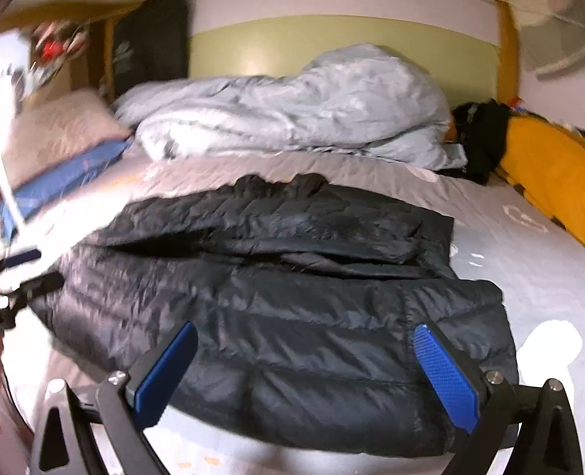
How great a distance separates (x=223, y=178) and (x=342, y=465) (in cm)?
61.1

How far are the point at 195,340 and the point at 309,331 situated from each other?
0.292ft

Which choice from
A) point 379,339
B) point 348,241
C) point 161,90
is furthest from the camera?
point 161,90

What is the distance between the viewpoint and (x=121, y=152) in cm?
88.6

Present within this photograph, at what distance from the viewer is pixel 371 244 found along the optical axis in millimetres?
264

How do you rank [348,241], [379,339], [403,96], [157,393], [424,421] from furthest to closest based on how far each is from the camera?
[403,96] > [348,241] > [379,339] > [424,421] > [157,393]

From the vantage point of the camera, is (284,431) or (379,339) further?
(379,339)

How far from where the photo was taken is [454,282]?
0.182 meters

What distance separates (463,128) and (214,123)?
0.841 meters

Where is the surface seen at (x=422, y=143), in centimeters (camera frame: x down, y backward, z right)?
(-25.9, -59.5, 34.8)

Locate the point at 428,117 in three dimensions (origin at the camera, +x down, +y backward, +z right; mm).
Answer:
(-342, -588, 374)

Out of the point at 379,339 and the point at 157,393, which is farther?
the point at 379,339

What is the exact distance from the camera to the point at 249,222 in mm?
292

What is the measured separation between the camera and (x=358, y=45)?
76.9 cm

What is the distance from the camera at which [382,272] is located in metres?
0.231

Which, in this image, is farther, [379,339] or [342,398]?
[379,339]

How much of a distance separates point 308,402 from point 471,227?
389 mm

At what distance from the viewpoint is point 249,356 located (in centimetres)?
15.7

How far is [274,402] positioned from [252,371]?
0.026 metres

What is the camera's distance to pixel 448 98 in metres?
0.845

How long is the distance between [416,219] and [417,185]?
0.859 feet

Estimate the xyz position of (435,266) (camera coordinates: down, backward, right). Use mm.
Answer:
(30, -242, 152)

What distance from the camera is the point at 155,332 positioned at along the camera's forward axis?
16.8 centimetres
